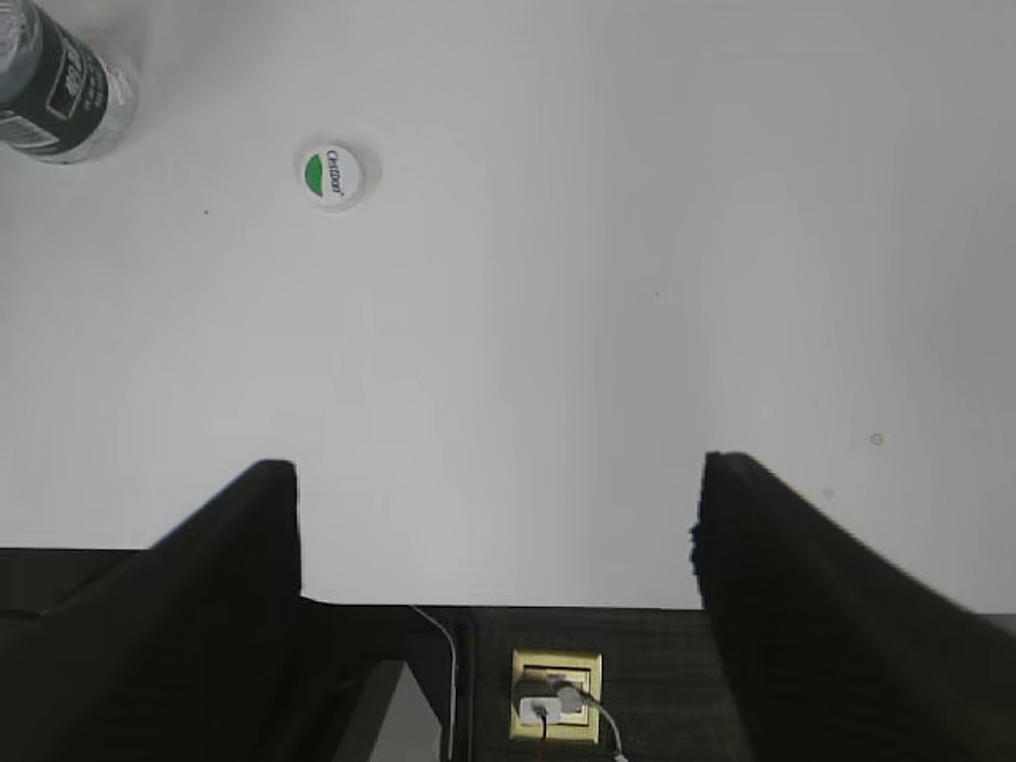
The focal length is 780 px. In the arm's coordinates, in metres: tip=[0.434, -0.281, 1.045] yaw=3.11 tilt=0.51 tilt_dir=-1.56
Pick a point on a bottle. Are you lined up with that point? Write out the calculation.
Bottle: at (69, 102)
Going straight down, the gripper lands at: (505, 446)
Error right in the picture ~ -0.189 m
Error up in the picture ~ 0.152 m
Picture right, in the arm's axes = (cos(yaw), sin(yaw)) = (cos(3.11), sin(3.11)) = (-1.000, 0.032)
Picture up, in the arm's axes = (-sin(yaw), cos(yaw)) = (-0.032, -1.000)
Move = error right * picture right + error up * picture up = -0.189 * (-1.000, 0.032) + 0.152 * (-0.032, -1.000) = (0.184, -0.158) m
New position = tip + move = (0.434, -0.281) + (0.184, -0.158) = (0.618, -0.439) m
Distance to move = sqrt(0.184**2 + (-0.158)**2) = 0.243 m
Lined up (within 0.02 m)? 0.243 >= 0.02, so no
